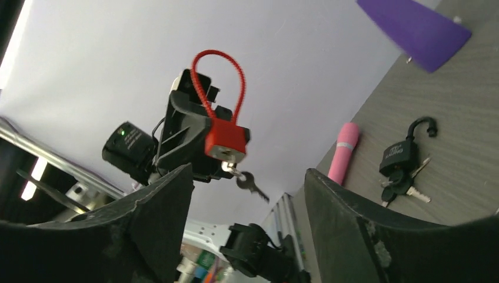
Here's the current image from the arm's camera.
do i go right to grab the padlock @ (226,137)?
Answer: No
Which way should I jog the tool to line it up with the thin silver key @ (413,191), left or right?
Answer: Right
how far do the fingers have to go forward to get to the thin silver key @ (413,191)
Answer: 0.095 metres
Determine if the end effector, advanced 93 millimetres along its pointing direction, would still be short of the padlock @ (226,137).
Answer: No
